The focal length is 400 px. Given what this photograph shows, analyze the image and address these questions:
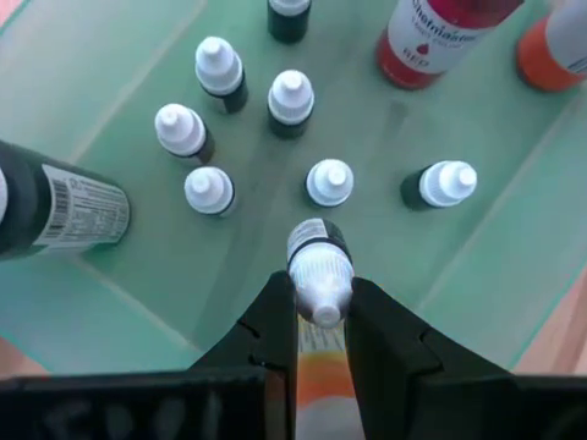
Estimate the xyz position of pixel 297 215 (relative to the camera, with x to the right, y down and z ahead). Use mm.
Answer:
(2, -2, 184)

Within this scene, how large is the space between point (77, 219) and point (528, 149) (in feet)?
0.65

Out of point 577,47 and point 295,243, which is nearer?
point 295,243

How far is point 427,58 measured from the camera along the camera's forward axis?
0.508ft

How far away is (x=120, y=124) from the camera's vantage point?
0.593 feet

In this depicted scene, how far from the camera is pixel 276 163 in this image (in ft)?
0.60

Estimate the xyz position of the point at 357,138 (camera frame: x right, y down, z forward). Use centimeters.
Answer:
(3.0, -3.8, 18.7)

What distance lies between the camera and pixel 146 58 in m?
0.18

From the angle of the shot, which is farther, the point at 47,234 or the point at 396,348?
the point at 47,234

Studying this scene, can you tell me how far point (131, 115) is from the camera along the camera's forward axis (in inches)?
7.13

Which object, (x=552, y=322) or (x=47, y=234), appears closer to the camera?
(x=47, y=234)

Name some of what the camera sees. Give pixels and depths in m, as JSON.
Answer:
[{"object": "orange label", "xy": [324, 373], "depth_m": 0.133}, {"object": "tray floor", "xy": [115, 110], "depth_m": 0.181}, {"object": "larger green-capped bottle", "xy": [5, 201], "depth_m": 0.096}]

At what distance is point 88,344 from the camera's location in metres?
0.18

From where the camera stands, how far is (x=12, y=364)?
0.17 meters

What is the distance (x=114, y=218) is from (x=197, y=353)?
71mm

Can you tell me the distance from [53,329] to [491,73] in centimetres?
23.7

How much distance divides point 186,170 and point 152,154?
1.7cm

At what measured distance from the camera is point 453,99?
0.623 ft
